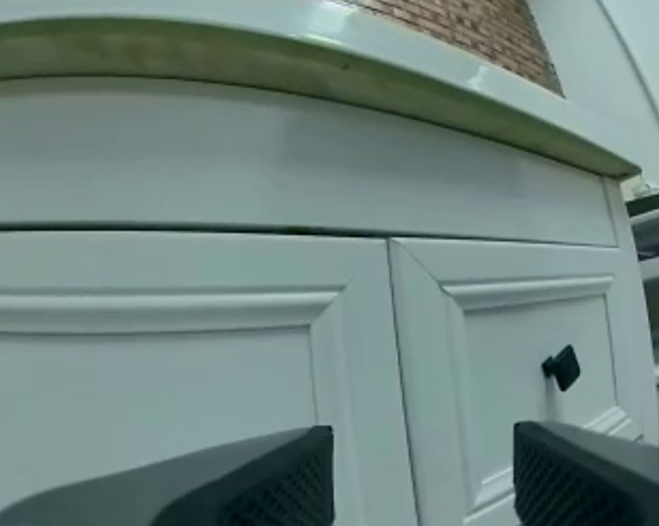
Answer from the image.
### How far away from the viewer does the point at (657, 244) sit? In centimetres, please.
About 45.4 centimetres.

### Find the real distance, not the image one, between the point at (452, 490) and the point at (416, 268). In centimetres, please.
About 14.5 centimetres.

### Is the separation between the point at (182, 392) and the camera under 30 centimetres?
Yes.

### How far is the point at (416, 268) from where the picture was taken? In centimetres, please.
About 19.0 centimetres.

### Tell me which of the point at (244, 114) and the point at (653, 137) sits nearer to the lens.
The point at (244, 114).

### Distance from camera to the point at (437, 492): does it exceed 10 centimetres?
Yes.

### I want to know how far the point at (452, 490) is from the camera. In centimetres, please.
About 16.8 centimetres.

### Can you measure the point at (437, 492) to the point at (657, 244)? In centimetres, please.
About 70.6 centimetres.

